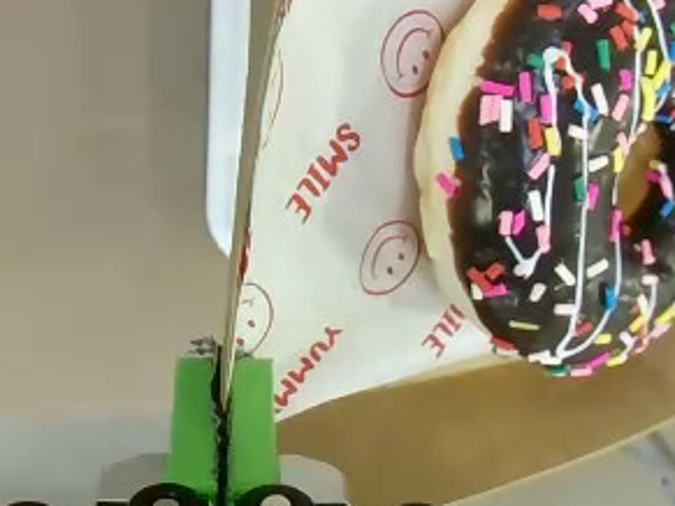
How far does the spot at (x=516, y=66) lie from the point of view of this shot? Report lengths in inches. 6.9in
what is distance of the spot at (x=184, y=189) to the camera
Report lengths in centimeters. 49.7cm
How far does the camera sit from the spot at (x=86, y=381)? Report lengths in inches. 21.5in
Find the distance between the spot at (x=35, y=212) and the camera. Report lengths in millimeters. 483mm
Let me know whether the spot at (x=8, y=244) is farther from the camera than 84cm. no
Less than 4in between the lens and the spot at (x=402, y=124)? no
